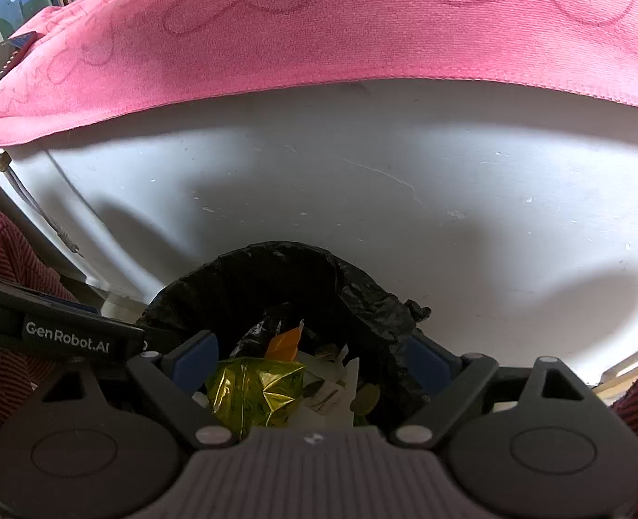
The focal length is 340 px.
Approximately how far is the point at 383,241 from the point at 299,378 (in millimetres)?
151

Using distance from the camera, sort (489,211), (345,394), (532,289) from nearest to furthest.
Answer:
1. (489,211)
2. (532,289)
3. (345,394)

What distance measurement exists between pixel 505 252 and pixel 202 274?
30.5 cm

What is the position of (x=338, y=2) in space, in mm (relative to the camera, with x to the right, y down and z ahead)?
(9, -113, 121)

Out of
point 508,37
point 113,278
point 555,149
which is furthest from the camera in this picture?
point 113,278

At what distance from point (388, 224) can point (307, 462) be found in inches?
10.64

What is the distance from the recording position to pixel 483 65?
12.1 cm

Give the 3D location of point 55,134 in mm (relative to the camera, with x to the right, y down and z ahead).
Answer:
(-341, -160, 324)

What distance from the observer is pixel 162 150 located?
1.003 feet

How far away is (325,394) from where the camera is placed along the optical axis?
356 millimetres

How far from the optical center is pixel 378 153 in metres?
0.246

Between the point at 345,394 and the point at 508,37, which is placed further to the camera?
the point at 345,394

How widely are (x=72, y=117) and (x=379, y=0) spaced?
0.847 ft

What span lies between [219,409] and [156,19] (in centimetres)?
34.5

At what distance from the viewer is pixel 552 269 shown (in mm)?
280

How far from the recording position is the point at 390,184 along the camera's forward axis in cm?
26.7

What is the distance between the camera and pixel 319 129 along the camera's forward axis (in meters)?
0.244

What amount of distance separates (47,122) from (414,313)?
398 millimetres

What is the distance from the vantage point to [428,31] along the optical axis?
11.9 cm

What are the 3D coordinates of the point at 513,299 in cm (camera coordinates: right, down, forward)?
(21.7, 4.5, 33.7)

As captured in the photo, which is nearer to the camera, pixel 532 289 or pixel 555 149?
pixel 555 149

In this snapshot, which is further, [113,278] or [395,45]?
[113,278]

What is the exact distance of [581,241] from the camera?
0.792 feet
